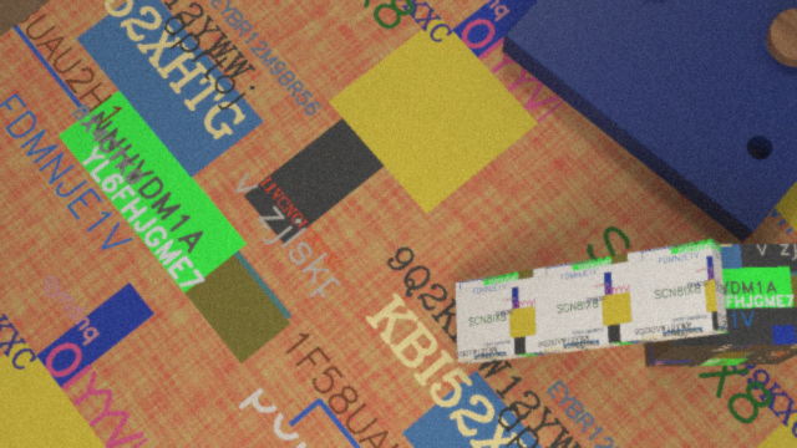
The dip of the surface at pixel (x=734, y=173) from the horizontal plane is 0°.
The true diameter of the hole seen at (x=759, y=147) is 1.3 centimeters.
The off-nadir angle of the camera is 15°.
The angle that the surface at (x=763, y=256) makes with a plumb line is 90°.
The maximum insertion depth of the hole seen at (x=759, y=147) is 1.9 centimeters.
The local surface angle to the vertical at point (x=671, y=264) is 53°.
